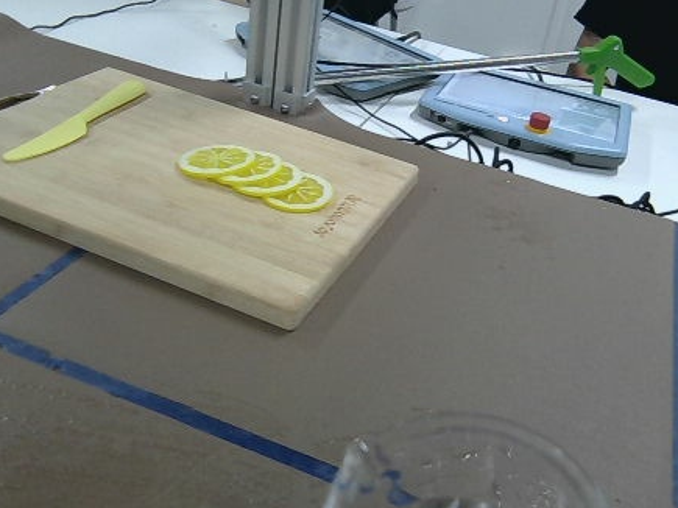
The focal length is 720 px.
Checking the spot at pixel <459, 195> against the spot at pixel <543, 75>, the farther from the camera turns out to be the spot at pixel <543, 75>.
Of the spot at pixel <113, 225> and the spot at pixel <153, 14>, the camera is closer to the spot at pixel <113, 225>.
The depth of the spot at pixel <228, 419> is 387 mm.
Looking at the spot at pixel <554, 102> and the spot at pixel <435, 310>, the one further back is the spot at pixel <554, 102>.
